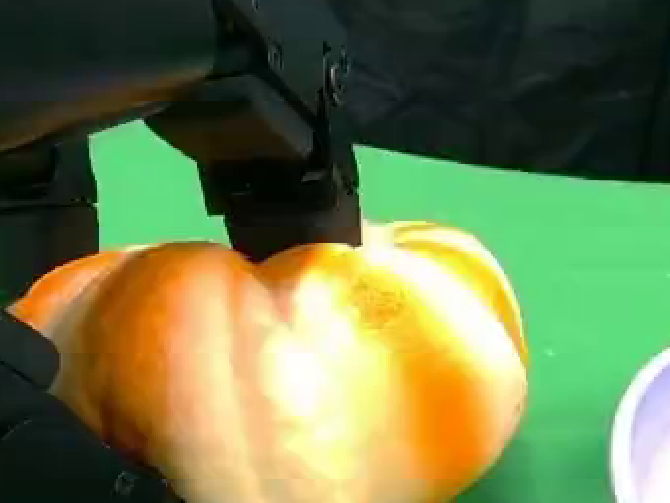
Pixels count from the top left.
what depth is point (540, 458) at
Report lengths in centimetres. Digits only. 18.1
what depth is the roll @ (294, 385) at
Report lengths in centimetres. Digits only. 11.0
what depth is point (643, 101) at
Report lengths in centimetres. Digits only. 71.4
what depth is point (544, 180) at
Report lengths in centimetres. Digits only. 41.5
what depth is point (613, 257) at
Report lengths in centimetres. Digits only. 31.1
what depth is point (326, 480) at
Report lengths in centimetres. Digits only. 10.8
